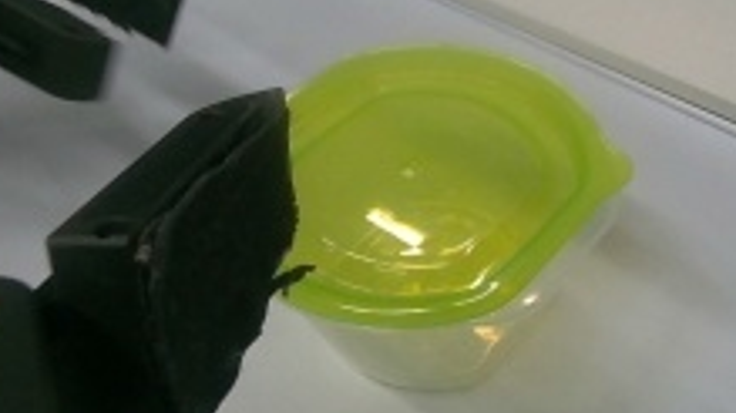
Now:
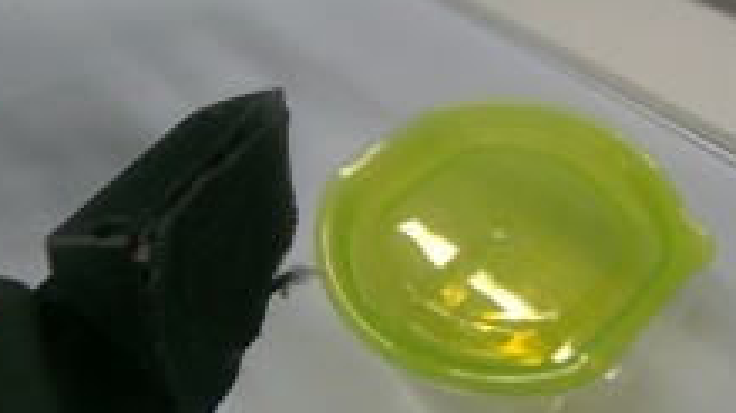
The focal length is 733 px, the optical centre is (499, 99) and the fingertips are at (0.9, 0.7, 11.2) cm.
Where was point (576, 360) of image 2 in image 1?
[486, 288]
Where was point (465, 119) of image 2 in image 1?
[378, 66]
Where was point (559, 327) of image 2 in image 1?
[471, 258]
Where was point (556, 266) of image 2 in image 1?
[470, 201]
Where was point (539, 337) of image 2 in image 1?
[450, 269]
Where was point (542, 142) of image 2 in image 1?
[458, 83]
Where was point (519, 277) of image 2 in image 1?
[432, 213]
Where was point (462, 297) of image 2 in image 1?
[371, 237]
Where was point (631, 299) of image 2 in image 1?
[545, 224]
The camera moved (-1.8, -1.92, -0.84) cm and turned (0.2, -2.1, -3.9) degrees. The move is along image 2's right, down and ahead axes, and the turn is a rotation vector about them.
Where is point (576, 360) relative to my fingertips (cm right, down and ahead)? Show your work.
Match in image 1: (486, 288)
Lens distortion: small
Without the rotation = (486, 288) rotated by (-0.2, 2.1, 3.9) degrees = (500, 290)
Parallax in x = 500 - 576 = -76 px
Pixels from centre = 500 - 499 = 1 px
Depth = (focal length · move right - pixels from centre · move ahead) / parallax = (733 · (-1.8) - 1 · (-0.84)) / (-76) = (-1319.4 - (-0.84)) / (-76) = -1318.56 / (-76) = 17.3 cm
Right of the camera = (x - centre x) · depth / focal length = (576 - 499) · 17.3 / 733 = 1.8 cm
Down from the camera = (y - centre y) · depth / focal length = (360 - 99) · 17.3 / 733 = 6.2 cm
From the fingertips = (right, down, depth) - fingertips = (1.8, 6.2, 17.3) - (0.9, 0.7, 11.2) = (0.9, 5.5, 6.1) cm
Between the fingers? no
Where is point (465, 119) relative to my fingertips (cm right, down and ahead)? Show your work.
Match in image 1: (378, 66)
Lens distortion: small
Without the rotation = (378, 66) rotated by (-0.2, 2.1, 3.9) degrees = (408, 62)
Parallax in x = 408 - 465 = -57 px
Pixels from centre = 408 - 499 = -91 px
Depth = (focal length · move right - pixels from centre · move ahead) / parallax = (733 · (-1.8) - (-91) · (-0.84)) / (-57) = (-1319.4 - 76.44) / (-57) = -1395.84 / (-57) = 24.5 cm
Right of the camera = (x - centre x) · depth / focal length = (465 - 499) · 24.5 / 733 = -1.1 cm
Down from the camera = (y - centre y) · depth / focal length = (119 - 99) · 24.5 / 733 = 0.7 cm
From the fingertips = (right, down, depth) - fingertips = (-1.1, 0.7, 24.5) - (0.9, 0.7, 11.2) = (-2.0, 0.0, 13.3) cm
Between the fingers? no
